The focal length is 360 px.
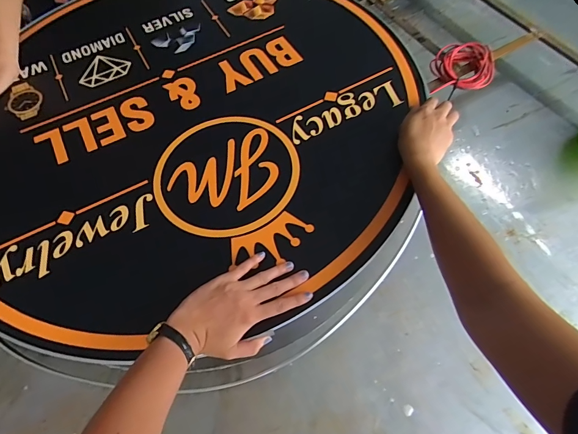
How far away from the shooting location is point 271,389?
564 mm

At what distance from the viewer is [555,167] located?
2.757 feet

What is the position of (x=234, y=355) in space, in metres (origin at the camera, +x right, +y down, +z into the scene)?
(-0.066, 0.168, 0.435)

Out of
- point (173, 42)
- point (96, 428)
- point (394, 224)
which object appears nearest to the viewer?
point (96, 428)

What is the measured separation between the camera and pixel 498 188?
0.76m

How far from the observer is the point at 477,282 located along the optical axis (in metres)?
0.36

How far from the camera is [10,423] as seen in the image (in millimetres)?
570

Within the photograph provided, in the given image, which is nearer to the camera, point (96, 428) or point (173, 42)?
point (96, 428)

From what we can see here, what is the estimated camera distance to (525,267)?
662 mm

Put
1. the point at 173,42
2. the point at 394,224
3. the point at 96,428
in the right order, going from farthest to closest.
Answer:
the point at 173,42, the point at 394,224, the point at 96,428

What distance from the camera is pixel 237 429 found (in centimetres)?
53.7

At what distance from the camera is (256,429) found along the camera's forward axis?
538mm

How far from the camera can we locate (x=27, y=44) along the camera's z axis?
0.77 m

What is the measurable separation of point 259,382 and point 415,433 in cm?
24.3

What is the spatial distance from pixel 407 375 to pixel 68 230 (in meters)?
0.57

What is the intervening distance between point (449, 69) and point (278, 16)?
15.58 inches

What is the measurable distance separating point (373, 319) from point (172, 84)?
1.882 feet

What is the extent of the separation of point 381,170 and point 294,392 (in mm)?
379

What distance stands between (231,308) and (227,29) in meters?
0.62

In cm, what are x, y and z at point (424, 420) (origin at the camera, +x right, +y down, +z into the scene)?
(20.3, 30.4, 53.6)

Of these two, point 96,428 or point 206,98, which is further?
point 206,98

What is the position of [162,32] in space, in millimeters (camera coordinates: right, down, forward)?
(-277, -404, 782)

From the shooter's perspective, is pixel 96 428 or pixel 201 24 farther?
pixel 201 24
